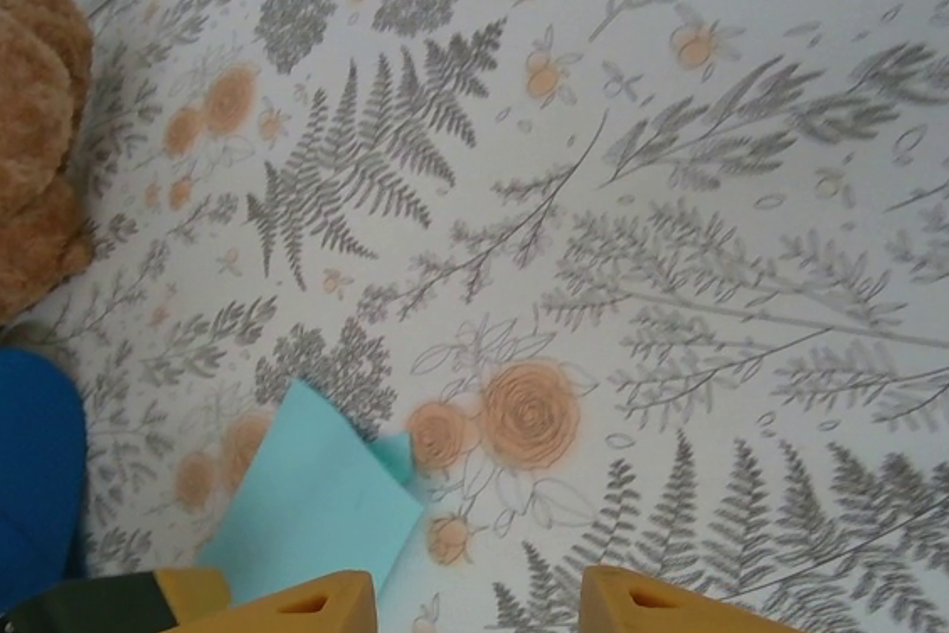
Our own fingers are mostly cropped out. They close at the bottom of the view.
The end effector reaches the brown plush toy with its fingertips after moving twenty-two centimetres left, seven centimetres up and twenty-eight centimetres forward.
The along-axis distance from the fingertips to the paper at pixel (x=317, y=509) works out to fifteen centimetres.
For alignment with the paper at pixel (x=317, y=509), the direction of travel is left.
